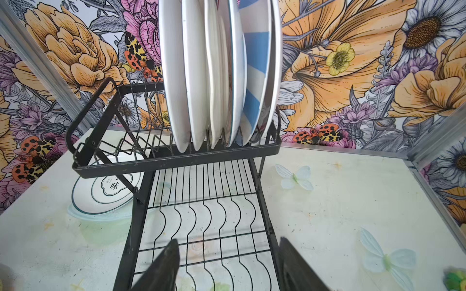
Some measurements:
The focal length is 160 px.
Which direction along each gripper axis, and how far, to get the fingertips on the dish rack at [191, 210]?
left: 8.7 centimeters; down: 21.2 centimeters; forward: 24.4 centimeters
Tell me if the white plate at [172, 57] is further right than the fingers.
nope
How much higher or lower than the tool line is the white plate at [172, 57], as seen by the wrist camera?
up: 9.5 centimeters
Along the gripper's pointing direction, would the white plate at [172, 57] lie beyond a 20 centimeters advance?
nope
